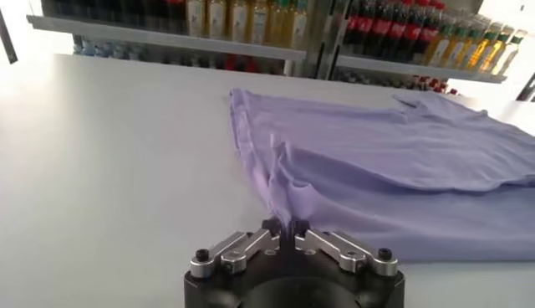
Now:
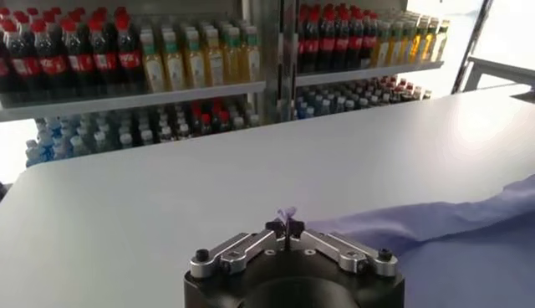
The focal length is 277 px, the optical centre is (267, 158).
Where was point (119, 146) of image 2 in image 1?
hidden
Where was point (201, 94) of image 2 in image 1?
[237, 48]
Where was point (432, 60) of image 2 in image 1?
[494, 73]
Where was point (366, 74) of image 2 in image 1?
[416, 70]
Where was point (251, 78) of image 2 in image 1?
[292, 44]
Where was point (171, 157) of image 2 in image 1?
[185, 77]
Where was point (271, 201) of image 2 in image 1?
[278, 137]
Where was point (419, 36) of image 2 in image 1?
[486, 41]
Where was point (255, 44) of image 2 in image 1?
[304, 9]
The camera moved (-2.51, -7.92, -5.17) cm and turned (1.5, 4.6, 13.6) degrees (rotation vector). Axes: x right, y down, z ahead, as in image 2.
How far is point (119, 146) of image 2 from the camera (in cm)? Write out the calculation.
Match in image 1: hidden, so can't triangulate
Depth ≈ 103.7 cm
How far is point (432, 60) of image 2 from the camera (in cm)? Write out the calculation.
Match in image 1: (494, 73)
Lens distortion: small
Corrected for the turn = (494, 73) rotated by (-1.5, -4.6, -13.6) degrees = (434, 40)
Disparity in y = 40 - 60 = -20 px
Pixels from centre = 40 - 158 = -118 px
Depth = (focal length × move down - pixels from centre × move ahead) / disparity = (277 × (-7.92) - (-118) × (-5.17)) / (-20) = (-2193.84 - 610.06) / (-20) = -2803.9 / (-20) = 140.2 cm
